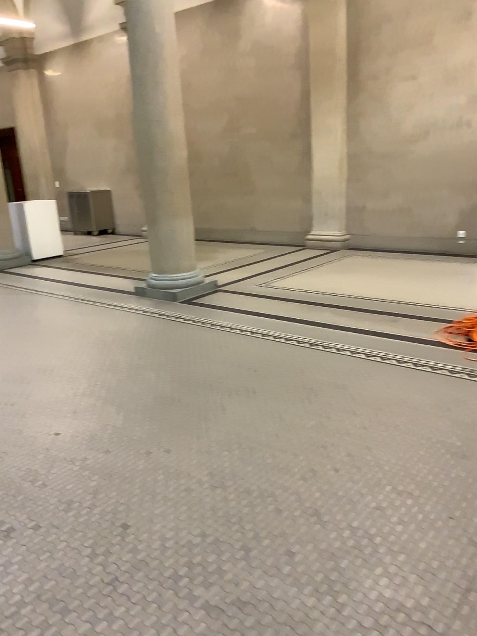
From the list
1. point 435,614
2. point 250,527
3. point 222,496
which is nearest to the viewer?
point 435,614

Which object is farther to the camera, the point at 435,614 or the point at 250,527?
the point at 250,527

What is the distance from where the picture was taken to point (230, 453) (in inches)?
114

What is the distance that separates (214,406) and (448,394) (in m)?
1.48

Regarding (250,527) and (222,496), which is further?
(222,496)

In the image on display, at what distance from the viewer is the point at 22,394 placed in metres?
3.82

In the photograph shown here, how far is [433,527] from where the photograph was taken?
89.0 inches

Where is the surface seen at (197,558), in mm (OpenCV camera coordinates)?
(-163, 942, 2145)

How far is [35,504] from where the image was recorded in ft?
8.33

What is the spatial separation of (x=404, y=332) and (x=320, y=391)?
1367 mm

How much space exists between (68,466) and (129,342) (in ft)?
6.61

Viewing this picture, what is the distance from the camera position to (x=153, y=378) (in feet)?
13.0

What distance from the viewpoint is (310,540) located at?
2.22 metres

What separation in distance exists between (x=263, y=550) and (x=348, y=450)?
88 centimetres

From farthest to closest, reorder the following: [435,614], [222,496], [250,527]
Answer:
[222,496], [250,527], [435,614]

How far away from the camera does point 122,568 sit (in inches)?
82.9

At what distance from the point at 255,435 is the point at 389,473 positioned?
769 mm

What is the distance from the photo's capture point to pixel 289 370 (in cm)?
400

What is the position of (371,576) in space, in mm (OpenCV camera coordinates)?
(487, 947, 2013)

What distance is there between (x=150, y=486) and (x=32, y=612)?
802mm

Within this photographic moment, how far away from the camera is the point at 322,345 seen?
4473 mm

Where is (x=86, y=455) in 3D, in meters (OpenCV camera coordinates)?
(-0.82, 0.74, 2.94)
